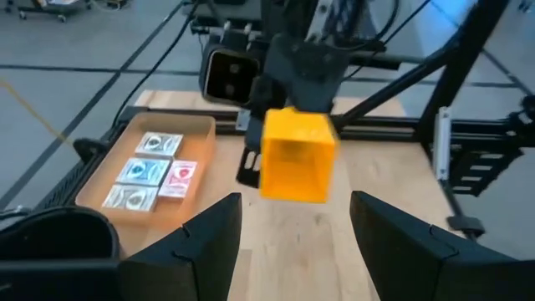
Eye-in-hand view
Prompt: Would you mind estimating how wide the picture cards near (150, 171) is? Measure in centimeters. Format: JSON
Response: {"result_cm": 9.0}

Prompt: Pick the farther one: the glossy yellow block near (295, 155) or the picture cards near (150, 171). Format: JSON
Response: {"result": "picture cards"}

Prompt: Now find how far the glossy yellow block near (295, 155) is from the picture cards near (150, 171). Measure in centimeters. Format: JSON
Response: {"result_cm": 50.2}

